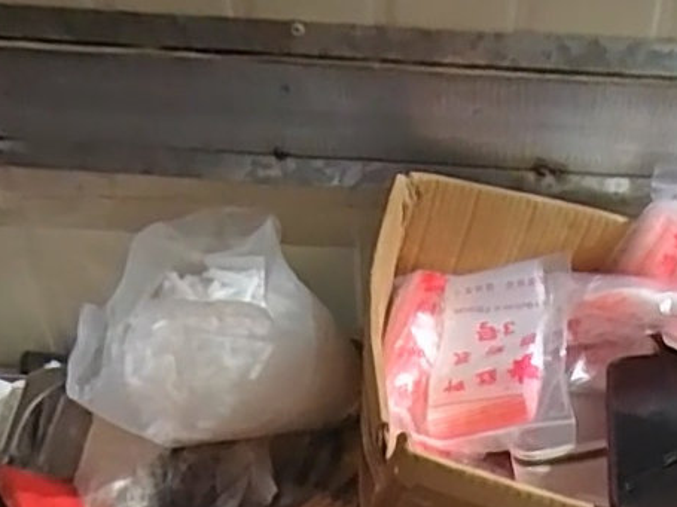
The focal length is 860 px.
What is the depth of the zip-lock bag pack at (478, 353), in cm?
60.2
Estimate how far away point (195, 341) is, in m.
0.539
